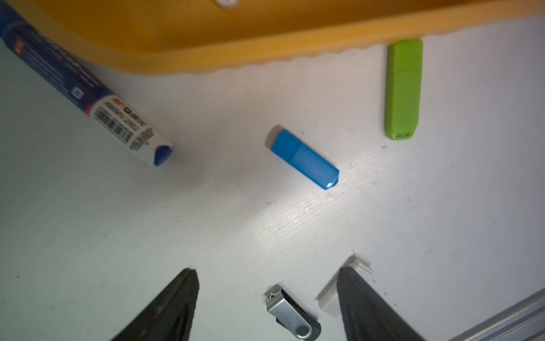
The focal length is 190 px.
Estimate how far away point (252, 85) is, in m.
0.126
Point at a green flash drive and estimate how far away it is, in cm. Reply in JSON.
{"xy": [403, 88], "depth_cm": 12.1}
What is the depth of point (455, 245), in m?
0.161
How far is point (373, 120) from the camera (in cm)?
13.3
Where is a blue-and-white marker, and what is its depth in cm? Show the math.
Pixel: (88, 88)
Edges: (67, 98), (90, 72)
Size in pixels = sqrt((90 - 67)**2 + (98 - 72)**2) = 35 px
Actual size ~ 1.9 cm
Depth = focal length * actual size / size in pixels = 190 * 1.9 / 35 = 10.3 cm
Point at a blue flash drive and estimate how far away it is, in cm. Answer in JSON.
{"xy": [305, 159], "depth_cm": 13.1}
